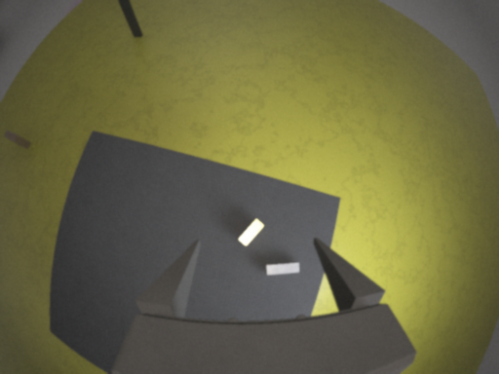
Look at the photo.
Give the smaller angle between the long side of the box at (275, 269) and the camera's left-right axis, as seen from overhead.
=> ~2 degrees
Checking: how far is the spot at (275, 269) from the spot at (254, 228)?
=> ~12.0 cm
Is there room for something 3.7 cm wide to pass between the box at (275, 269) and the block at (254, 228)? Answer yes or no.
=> yes
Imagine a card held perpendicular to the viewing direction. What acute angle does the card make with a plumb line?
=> ~77 degrees
